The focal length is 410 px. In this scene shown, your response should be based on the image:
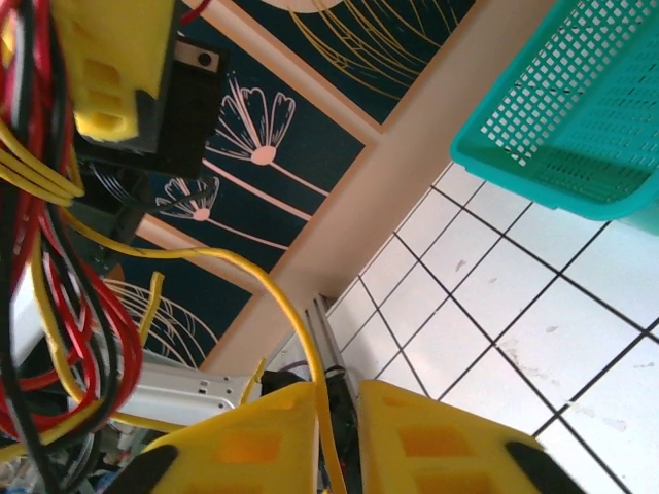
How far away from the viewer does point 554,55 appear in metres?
0.48

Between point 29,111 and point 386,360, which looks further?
point 386,360

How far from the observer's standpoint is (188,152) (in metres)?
0.18

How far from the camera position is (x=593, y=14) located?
464 millimetres

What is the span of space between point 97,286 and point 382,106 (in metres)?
0.63

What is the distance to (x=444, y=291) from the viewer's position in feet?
1.78

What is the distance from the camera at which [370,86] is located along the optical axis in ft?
2.19

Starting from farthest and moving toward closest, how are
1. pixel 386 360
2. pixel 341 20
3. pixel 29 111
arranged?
pixel 341 20
pixel 386 360
pixel 29 111

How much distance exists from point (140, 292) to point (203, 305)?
11.4cm

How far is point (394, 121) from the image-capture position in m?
0.70

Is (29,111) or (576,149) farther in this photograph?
(576,149)

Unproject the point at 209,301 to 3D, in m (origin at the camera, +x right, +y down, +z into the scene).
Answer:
(-0.228, 0.095, 0.776)

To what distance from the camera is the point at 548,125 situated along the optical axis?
500 mm

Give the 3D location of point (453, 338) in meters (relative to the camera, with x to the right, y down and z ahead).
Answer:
(0.150, 0.105, 0.491)

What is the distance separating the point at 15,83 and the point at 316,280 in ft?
2.33

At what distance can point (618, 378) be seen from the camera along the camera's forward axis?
332 mm

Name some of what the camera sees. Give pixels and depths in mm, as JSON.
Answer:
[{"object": "teal basket", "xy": [577, 112], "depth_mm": 494}]

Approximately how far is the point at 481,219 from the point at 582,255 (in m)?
0.16
